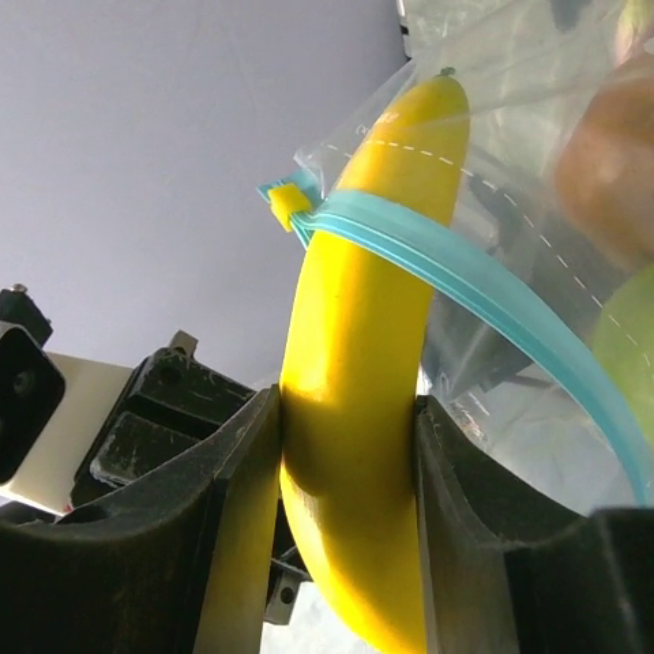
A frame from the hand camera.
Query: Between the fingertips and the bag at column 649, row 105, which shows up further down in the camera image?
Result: the fingertips
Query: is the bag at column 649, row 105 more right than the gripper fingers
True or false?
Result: true
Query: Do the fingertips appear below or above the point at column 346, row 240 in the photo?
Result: below
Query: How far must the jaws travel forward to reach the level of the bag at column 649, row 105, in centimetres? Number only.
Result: 9.4
